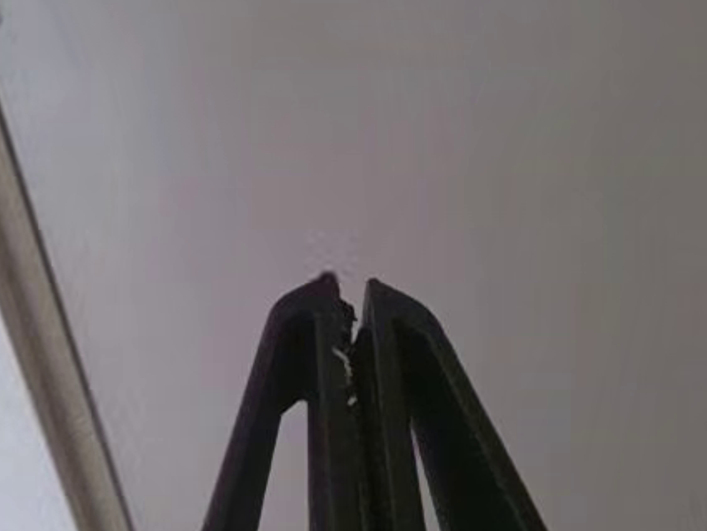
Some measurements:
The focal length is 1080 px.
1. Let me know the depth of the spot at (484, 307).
29.7 inches
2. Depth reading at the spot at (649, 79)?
26.4 inches
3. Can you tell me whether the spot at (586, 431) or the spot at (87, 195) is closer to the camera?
The spot at (87, 195)
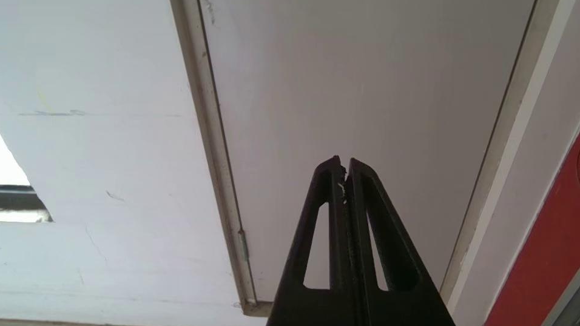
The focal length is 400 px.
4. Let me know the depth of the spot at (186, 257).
36.9 inches
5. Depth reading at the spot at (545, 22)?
22.2 inches
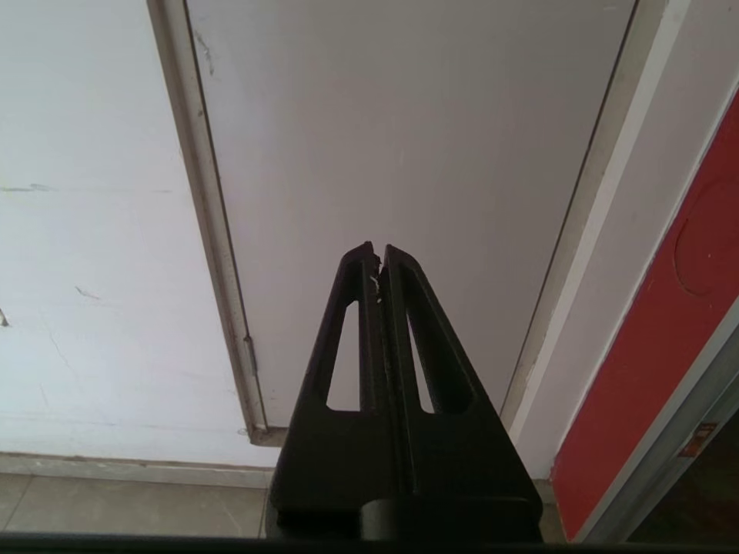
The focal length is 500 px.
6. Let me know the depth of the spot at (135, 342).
33.8 inches
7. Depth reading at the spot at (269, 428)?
42.3 inches
